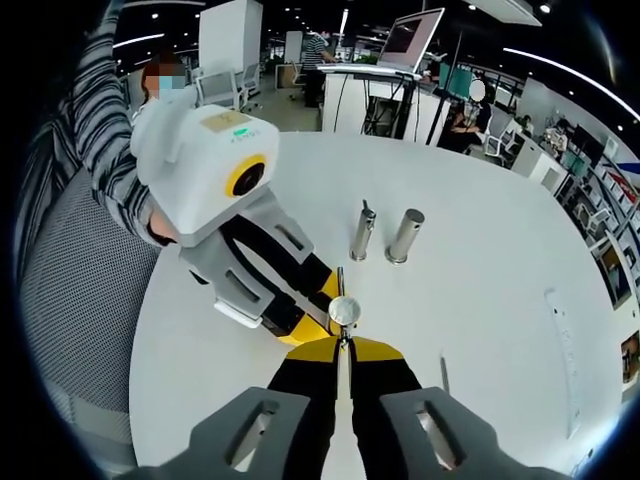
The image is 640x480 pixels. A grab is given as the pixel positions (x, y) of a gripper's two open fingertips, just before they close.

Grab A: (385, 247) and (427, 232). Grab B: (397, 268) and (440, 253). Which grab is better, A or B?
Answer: A

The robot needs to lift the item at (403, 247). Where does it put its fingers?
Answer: [[387, 227], [422, 246]]

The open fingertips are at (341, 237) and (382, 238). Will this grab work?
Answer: Yes

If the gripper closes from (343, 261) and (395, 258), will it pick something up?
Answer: No

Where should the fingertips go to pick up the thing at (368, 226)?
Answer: [[347, 248], [376, 225]]

